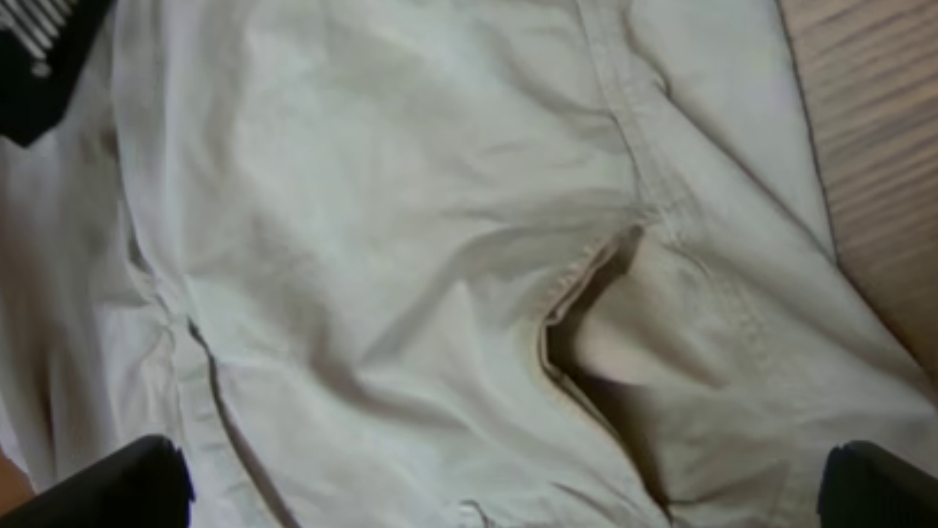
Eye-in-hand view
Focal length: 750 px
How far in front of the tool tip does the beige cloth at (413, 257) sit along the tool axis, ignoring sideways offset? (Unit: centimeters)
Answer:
Looks like 22.5 centimeters.
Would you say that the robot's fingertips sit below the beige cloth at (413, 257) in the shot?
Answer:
Yes.
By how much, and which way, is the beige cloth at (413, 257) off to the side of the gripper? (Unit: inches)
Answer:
Estimate: 1.6 inches left.
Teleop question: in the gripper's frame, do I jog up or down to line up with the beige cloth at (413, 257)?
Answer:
You'd move down.
